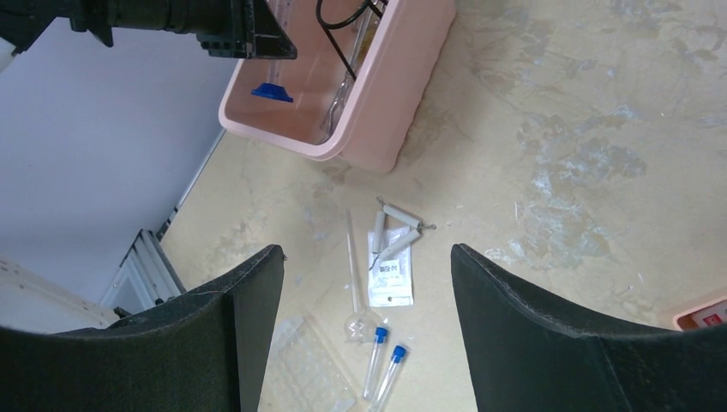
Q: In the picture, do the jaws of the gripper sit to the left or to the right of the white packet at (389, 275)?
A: Left
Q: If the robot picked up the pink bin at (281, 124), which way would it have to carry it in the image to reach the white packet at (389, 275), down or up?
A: Down
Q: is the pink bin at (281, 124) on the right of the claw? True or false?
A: False
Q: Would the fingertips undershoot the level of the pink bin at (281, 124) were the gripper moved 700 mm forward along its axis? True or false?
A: False
